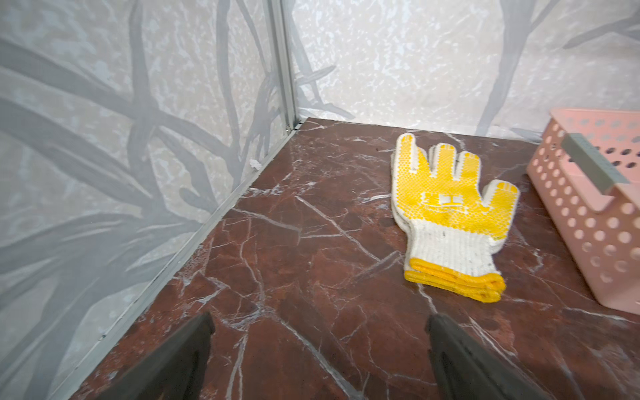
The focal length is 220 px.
<question>fingertips to the glove located at (449, 215), forward component along the gripper's axis only?</question>
<answer>about 155 mm</answer>
<question>Do we move right or left to line up with the glove located at (449, 215)?</question>
<answer>right</answer>
